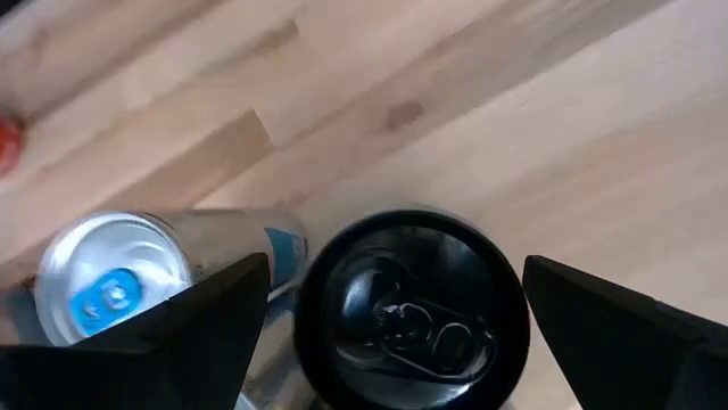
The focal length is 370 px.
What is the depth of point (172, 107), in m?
0.303
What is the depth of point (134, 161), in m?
0.306
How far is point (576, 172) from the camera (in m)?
0.231
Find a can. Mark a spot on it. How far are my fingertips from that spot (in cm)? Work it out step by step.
Where the fingertips would meet: pixel (406, 267), depth ≈ 10.9 cm
Can: pixel (125, 257), depth ≈ 11.7 cm
Ahead = object depth - fingertip depth = 11.7 - 10.9 = 0.8 cm
Right of the fingertips ≈ -8.9 cm
Down from the fingertips ≈ -0.2 cm
Distance = √(ahead² + right² + down²) = √(0.8² + (-8.9)² + (-0.2)²) = 8.9 cm
